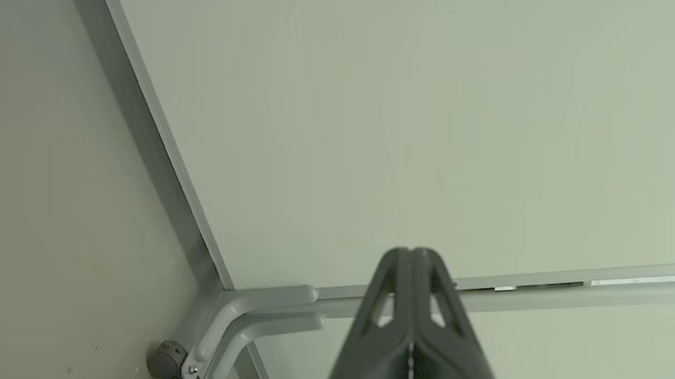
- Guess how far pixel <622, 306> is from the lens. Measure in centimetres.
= 84.1
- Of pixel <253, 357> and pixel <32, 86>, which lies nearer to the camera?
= pixel <32, 86>
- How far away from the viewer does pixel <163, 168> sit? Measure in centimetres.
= 92.5
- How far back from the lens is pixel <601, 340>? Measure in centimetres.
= 87.8
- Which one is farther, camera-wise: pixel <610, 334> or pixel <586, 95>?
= pixel <610, 334>
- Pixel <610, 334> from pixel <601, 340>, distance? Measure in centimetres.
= 2.1
